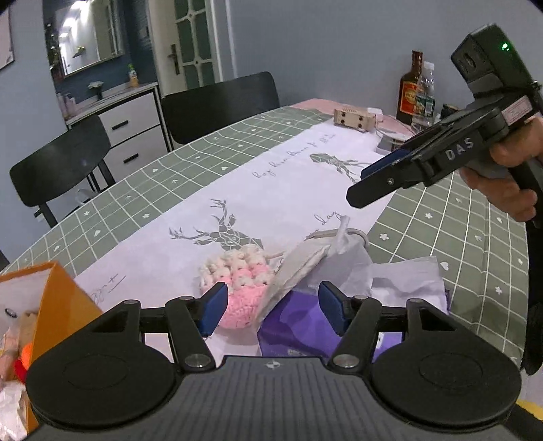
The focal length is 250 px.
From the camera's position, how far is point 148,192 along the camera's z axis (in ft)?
1.502

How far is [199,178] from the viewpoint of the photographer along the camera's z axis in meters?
0.478

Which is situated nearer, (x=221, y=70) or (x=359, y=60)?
(x=359, y=60)

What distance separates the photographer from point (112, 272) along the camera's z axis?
31.1 centimetres

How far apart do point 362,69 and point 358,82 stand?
0.051 m

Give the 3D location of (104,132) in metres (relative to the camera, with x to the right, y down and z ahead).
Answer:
(-0.630, -0.353, 0.736)

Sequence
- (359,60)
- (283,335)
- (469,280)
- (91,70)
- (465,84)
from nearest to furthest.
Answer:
1. (283,335)
2. (469,280)
3. (465,84)
4. (359,60)
5. (91,70)

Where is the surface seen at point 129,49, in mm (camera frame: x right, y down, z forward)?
(-1277, -1578, 1555)

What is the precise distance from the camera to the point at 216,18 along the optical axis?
916 mm

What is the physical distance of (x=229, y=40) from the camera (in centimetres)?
97.4

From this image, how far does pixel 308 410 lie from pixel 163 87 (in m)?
2.045

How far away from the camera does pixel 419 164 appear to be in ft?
0.417

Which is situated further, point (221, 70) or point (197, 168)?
point (221, 70)

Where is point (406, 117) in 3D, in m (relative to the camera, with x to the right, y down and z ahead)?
(0.418, -0.345, 0.665)

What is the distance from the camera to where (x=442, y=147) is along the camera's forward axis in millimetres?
117

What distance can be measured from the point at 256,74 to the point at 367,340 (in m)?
0.888

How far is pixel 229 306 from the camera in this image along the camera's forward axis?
0.230 meters

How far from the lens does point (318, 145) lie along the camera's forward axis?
559 millimetres

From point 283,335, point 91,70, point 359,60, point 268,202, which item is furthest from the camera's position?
point 91,70

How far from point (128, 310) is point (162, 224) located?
33.1 cm

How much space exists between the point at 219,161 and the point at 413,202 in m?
0.397

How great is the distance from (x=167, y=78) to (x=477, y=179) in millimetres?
1997

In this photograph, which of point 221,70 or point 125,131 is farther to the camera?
point 125,131
